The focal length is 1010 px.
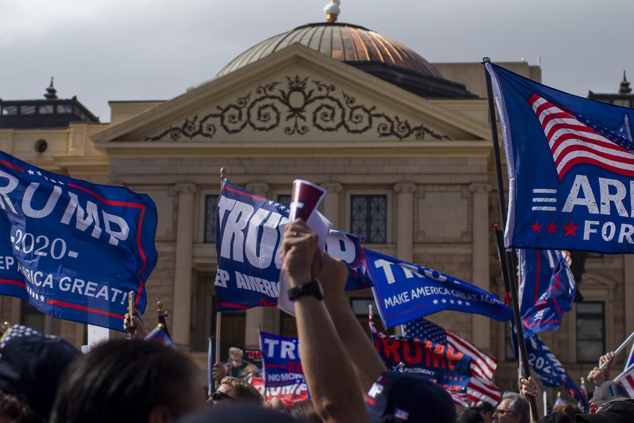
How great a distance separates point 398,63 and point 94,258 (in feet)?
111

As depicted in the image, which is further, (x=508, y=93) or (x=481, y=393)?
(x=481, y=393)

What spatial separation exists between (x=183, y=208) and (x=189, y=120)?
10.9 feet

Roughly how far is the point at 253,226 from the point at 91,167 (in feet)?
92.8

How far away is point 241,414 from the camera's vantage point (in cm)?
142

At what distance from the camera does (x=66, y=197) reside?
29.8 ft

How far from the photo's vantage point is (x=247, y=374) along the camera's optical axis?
1840 cm

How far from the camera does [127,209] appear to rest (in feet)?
30.4

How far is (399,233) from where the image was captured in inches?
1382

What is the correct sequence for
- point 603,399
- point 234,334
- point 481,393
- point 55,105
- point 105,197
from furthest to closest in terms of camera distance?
point 55,105 → point 234,334 → point 481,393 → point 105,197 → point 603,399

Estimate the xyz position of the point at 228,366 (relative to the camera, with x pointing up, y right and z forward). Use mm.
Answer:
(-2965, -1689, 19276)

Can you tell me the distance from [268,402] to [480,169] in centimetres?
2763

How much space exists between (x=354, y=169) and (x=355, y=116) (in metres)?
1.92

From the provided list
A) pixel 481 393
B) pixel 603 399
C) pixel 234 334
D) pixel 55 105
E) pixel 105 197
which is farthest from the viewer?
pixel 55 105

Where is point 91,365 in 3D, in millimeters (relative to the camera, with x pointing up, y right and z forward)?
(-335, -490, 2181)

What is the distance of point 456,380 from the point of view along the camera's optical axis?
11.9 meters

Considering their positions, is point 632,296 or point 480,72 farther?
point 480,72

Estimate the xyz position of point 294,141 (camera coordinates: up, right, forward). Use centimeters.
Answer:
(248, -80, 3592)

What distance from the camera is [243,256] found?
10.7m

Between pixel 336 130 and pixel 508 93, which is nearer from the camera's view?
pixel 508 93

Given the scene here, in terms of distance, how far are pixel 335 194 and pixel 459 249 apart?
4667mm

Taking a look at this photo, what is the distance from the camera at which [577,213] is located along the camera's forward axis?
24.8ft

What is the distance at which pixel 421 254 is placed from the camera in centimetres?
3479
